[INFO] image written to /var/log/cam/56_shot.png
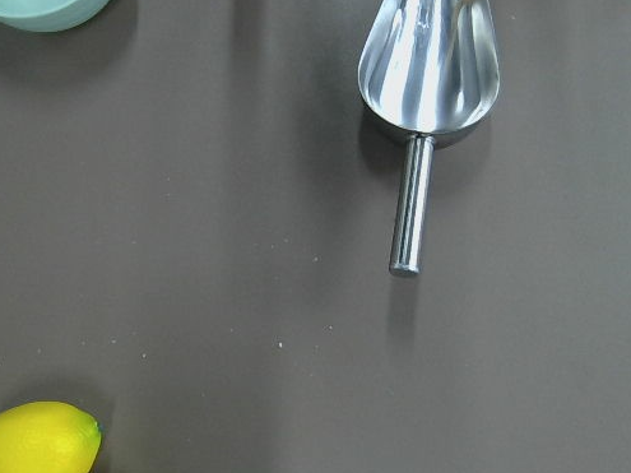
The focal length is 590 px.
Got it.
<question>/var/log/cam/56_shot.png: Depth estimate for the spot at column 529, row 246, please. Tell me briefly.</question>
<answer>421 mm.</answer>
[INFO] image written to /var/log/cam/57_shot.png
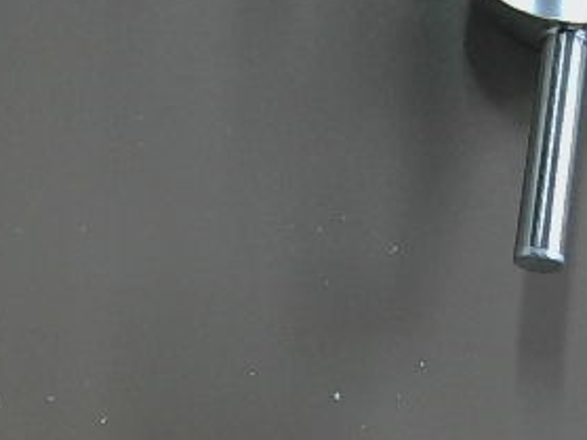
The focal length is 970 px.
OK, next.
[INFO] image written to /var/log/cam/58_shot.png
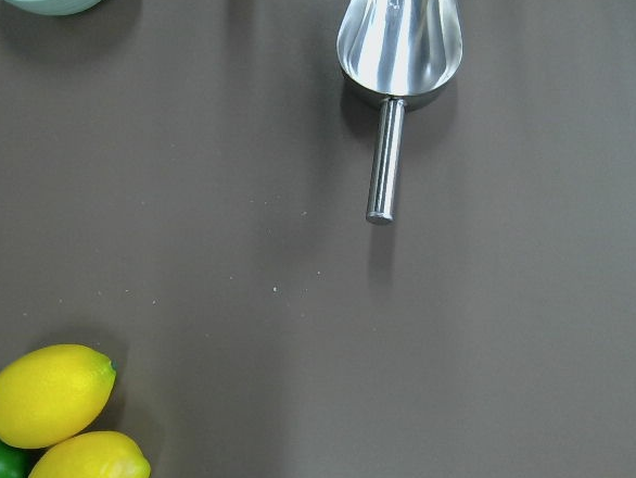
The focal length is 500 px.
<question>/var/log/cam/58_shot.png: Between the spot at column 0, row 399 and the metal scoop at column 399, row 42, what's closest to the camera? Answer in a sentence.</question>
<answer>That would be the spot at column 0, row 399.</answer>
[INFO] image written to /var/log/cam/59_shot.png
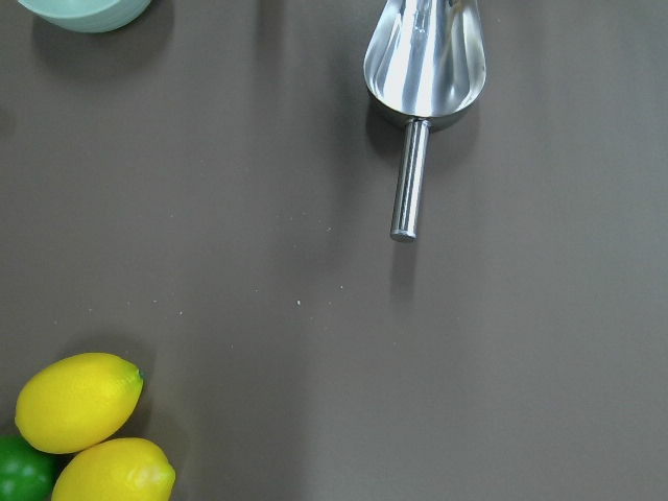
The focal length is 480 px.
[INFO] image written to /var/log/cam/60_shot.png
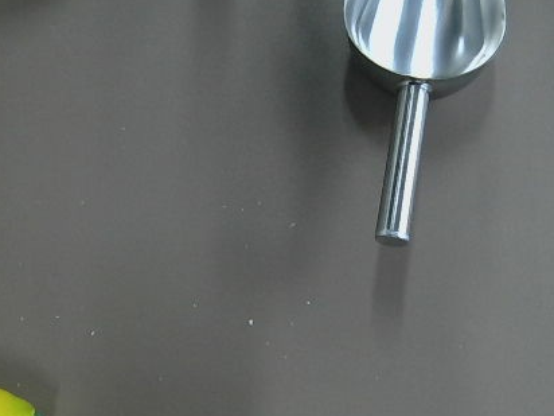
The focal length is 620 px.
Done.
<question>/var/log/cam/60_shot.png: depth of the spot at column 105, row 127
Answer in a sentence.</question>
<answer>It's about 414 mm away.</answer>
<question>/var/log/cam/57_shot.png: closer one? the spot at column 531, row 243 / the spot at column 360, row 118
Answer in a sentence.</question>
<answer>The spot at column 531, row 243 is closest.</answer>
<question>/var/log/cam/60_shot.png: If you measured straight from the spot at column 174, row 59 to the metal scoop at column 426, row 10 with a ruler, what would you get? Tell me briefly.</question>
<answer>Roughly 166 mm.</answer>
